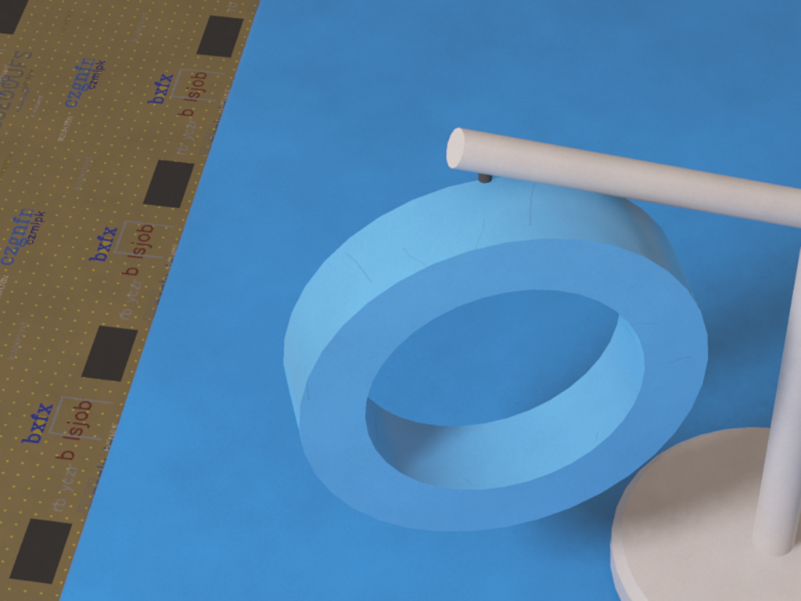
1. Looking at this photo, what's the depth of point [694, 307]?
61.6 cm
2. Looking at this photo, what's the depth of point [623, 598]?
72.8 cm
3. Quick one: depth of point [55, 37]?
236.7 cm
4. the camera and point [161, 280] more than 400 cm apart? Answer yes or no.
no
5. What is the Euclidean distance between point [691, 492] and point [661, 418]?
10.9 cm
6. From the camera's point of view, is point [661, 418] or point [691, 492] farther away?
point [691, 492]
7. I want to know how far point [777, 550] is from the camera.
72.8 cm
